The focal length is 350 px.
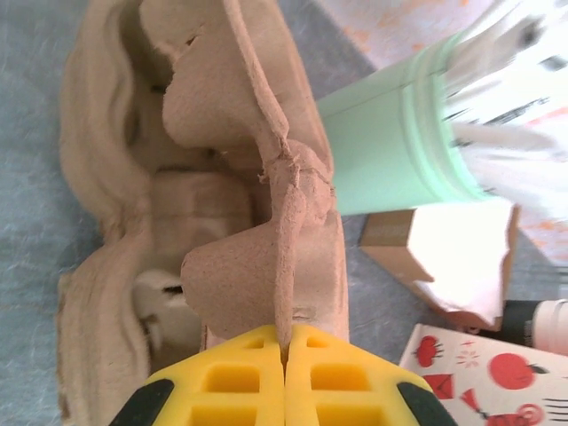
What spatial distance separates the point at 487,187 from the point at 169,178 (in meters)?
0.166

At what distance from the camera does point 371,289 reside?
0.368 meters

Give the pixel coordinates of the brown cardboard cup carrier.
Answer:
[266, 177]

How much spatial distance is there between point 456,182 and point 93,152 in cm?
18.1

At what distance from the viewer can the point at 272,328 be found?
0.286ft

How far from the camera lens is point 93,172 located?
14.3 cm

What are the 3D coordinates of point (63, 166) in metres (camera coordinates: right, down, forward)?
(-0.102, -0.022, 0.163)

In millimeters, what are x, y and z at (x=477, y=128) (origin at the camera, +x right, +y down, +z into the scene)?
(97, -42, 169)

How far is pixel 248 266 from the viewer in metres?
0.100

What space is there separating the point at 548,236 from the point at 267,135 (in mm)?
751

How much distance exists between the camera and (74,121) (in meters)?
0.142

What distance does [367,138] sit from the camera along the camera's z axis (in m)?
0.218

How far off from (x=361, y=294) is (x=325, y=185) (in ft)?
0.890

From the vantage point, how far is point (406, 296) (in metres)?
0.403

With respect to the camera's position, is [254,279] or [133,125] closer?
[254,279]

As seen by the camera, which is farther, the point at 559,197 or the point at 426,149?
the point at 426,149

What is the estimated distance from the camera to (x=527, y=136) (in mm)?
146

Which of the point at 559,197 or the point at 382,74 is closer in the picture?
the point at 559,197
